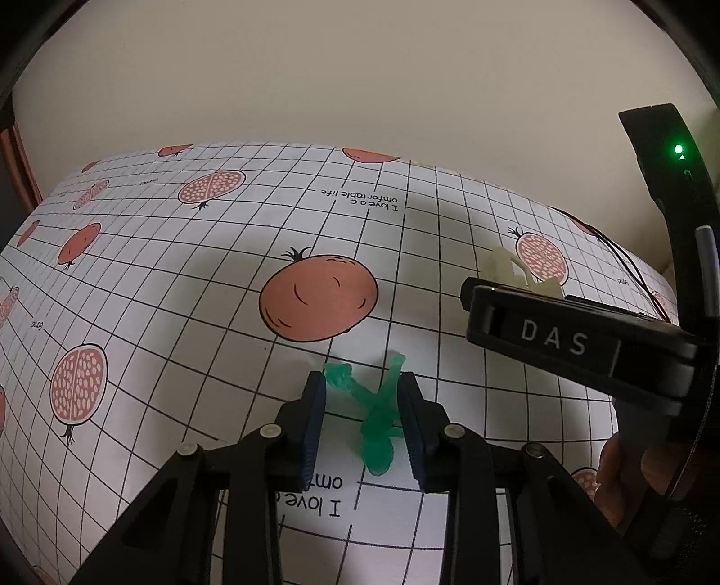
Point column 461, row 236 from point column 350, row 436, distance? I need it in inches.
about 6.6in

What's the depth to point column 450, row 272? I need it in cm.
about 18.0cm

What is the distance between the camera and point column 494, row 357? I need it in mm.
about 145mm

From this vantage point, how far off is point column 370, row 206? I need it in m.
about 0.215m

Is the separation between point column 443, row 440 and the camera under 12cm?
yes

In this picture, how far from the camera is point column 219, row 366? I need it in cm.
about 12.8cm

